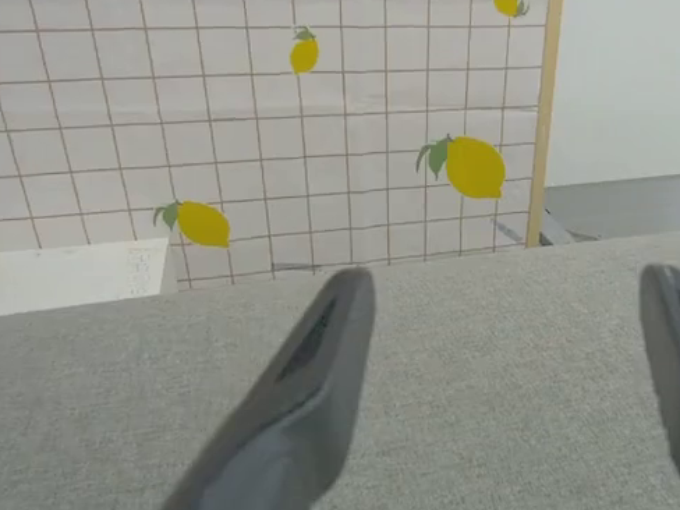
Judging by eye, the point at x=94, y=173 is 82 cm from the camera.
The distance between the lens and the point at x=592, y=48 is 99 cm.
distance from the point at x=598, y=112 to the point at x=592, y=48 is roughly 11 cm
Looking through the camera, the point at x=598, y=112 is about 105 cm away.
The distance between the camera and the point at x=526, y=392 comes out to 26 cm.
The distance from the camera to the point at x=340, y=315 is 10 cm.
The distance of the point at x=526, y=392 from the point at x=340, y=315 is about 18 cm.
